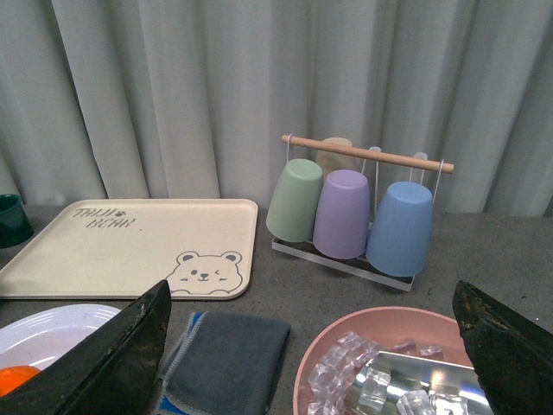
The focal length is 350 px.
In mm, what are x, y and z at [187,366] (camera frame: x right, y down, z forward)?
(-98, 169, 375)

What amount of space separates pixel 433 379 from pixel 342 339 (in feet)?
0.269

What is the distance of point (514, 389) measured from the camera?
79 millimetres

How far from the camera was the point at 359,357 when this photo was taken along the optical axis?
1.026ft

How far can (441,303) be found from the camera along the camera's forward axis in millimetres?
473

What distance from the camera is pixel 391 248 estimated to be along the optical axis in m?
0.427

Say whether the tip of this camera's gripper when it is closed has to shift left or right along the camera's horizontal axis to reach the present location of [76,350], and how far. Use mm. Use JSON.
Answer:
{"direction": "left", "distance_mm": 49}

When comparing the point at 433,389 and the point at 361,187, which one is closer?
the point at 433,389

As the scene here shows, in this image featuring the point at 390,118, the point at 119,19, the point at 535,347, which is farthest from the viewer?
the point at 390,118

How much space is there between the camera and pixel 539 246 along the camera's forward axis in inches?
22.95

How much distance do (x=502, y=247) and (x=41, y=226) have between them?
2.756 feet

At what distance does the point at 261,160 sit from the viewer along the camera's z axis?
64.4 centimetres

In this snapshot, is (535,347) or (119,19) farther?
(119,19)

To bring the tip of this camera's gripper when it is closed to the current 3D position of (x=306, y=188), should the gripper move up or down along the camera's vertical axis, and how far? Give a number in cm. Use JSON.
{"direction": "up", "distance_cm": 5.4}

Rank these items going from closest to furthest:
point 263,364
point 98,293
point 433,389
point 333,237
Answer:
1. point 433,389
2. point 263,364
3. point 333,237
4. point 98,293

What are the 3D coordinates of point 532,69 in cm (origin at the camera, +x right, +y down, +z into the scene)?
(41.4, -23.0, 55.1)

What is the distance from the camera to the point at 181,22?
51.8 centimetres

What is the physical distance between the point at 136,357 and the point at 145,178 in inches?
26.53

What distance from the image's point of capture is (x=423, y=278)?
0.516 m

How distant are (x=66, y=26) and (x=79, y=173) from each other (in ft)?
0.885

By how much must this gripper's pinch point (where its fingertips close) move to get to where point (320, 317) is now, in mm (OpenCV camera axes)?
(50, 117, 352)

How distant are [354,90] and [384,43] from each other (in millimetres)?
87

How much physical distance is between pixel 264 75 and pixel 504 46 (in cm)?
38.3

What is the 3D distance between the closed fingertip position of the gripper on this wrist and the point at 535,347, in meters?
0.055

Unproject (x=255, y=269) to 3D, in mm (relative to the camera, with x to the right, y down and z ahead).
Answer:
(-34, 90, 538)

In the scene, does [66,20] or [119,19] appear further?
[119,19]

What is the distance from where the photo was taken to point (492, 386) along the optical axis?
3.34 inches
